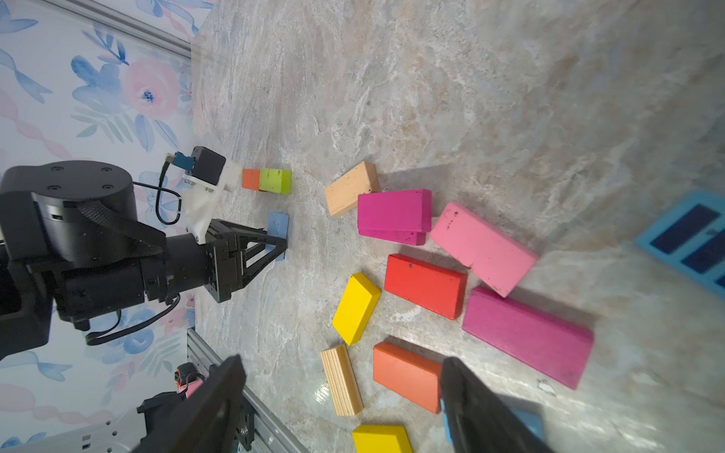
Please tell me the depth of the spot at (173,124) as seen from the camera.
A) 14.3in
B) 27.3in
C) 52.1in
B
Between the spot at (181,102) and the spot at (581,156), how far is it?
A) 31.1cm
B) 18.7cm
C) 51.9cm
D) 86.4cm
D
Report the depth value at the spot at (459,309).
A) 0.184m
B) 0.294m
A
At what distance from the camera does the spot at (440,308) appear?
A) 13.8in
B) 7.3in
B
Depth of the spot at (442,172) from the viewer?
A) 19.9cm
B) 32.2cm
A
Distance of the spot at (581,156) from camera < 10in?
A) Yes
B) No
A
